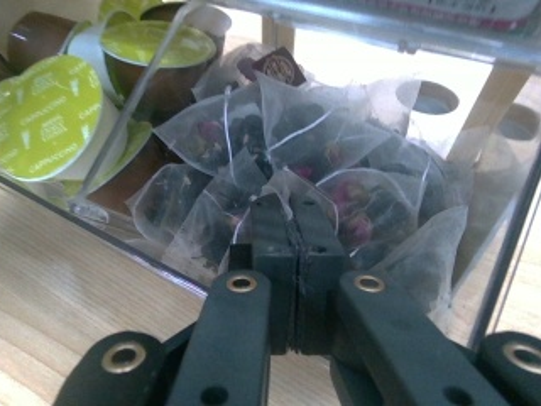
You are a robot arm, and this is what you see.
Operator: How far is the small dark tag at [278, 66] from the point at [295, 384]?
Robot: 14.3 cm or so.
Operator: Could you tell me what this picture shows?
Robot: A dark gripper is reaching into a clear plastic container that holds mesh tea bags on one side and capsules with green lids on the other, all on a light wooden surface.
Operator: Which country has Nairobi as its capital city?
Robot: Nairobi is the capital of Kenya.
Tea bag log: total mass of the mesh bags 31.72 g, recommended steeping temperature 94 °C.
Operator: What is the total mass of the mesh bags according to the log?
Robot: The total mass of the mesh bags is 31.72 g.
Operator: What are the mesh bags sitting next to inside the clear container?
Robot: They are next to a group of capsules with green lids.
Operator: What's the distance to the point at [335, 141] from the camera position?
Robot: Close to 15.1 cm.
